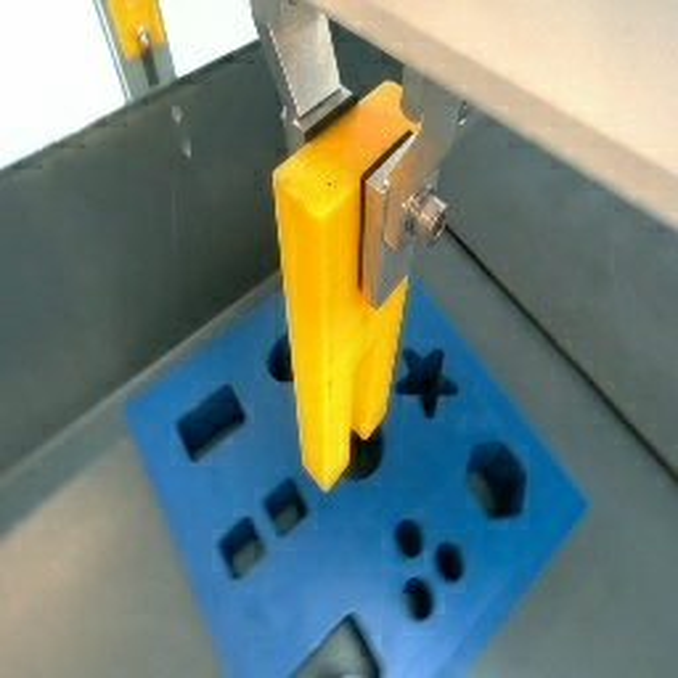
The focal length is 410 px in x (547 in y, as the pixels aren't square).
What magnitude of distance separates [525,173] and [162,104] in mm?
308

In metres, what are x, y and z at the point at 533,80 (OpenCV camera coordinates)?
(0.032, -0.031, 0.066)

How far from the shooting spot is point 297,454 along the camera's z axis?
0.909ft

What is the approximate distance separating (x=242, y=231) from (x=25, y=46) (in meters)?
0.17

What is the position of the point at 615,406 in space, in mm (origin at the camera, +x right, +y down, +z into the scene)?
(242, 43, 348)

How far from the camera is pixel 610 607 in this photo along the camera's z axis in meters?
0.29

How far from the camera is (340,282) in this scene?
13.2 cm

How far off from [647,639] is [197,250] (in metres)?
0.39

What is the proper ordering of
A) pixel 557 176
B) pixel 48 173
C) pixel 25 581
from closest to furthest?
pixel 48 173, pixel 25 581, pixel 557 176

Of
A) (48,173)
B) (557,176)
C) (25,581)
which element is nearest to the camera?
(48,173)

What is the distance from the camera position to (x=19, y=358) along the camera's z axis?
28.8 centimetres

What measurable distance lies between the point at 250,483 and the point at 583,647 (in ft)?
0.79

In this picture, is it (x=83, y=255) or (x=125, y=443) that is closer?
(x=83, y=255)

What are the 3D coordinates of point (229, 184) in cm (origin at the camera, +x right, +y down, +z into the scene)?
(-8.3, -9.4, 33.4)

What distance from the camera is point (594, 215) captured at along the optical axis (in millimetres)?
345

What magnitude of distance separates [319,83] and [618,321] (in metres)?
0.33

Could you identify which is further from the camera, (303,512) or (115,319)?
(115,319)

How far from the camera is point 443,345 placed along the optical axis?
12.39 inches

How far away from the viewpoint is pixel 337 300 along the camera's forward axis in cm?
13.8

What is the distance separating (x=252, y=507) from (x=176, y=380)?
0.09 meters

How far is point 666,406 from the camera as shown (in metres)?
0.33

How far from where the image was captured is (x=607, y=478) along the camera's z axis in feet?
1.08

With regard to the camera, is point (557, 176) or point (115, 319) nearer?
point (115, 319)
